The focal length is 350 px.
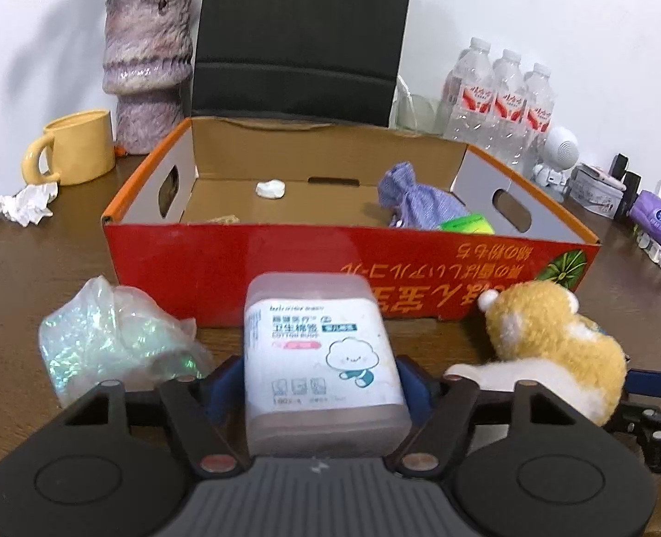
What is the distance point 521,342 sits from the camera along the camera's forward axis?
0.16 metres

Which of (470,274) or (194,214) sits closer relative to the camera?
(470,274)

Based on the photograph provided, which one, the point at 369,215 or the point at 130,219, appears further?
the point at 369,215

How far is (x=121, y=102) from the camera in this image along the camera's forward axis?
1.225 ft

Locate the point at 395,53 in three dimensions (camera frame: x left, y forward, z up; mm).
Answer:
(-80, 354, 260)

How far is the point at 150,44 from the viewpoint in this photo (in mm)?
319

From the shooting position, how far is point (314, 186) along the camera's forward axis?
36.9cm

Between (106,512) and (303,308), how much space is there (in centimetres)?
11.6

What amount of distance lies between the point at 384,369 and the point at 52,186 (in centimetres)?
39.4

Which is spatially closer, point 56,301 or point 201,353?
point 201,353

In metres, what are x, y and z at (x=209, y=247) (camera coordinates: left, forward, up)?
(0.056, 0.152, 0.010)

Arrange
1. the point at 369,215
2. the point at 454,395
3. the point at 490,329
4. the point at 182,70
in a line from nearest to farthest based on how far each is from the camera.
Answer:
the point at 454,395 → the point at 490,329 → the point at 369,215 → the point at 182,70

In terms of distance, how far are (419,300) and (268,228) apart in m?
0.10

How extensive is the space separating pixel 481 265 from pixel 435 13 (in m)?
0.46

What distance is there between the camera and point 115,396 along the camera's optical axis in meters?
0.08

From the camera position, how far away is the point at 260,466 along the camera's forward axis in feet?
0.19

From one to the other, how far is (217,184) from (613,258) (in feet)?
1.75

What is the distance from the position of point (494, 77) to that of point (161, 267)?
53.9 cm

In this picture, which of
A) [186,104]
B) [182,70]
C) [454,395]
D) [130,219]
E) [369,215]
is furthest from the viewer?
[186,104]

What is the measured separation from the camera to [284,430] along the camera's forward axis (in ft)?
0.34

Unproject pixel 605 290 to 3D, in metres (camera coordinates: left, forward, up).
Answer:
(-0.310, 0.295, -0.022)

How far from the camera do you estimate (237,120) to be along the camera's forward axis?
32.3 cm

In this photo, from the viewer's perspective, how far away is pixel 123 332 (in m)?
0.11
